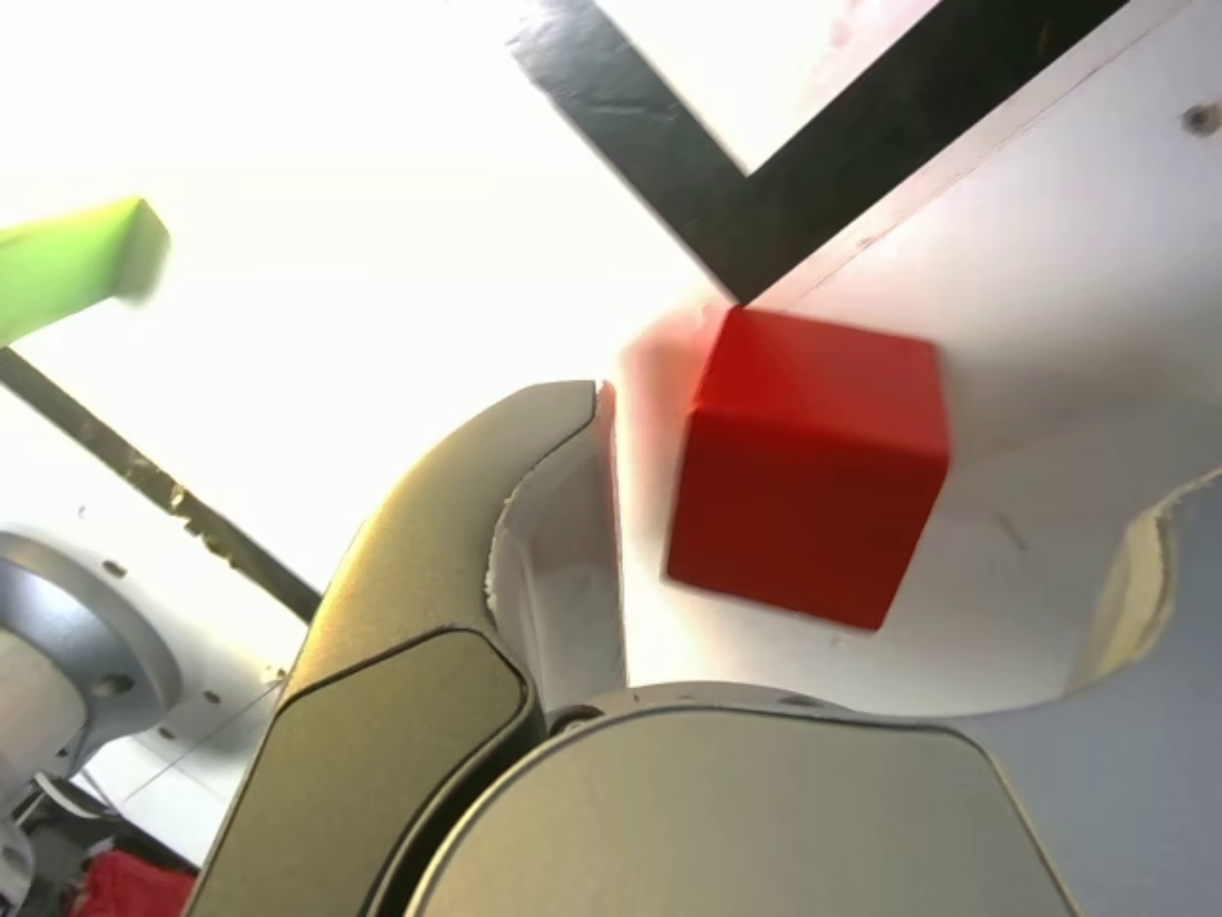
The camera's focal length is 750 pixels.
How broad is the red cube located at [812, 470], in centimeters? A rough figure will do.
Answer: 4
As seen in the photo, which lies farther from the camera: the green cube located at [69, 268] or the red cube located at [812, 470]?
Answer: green cube
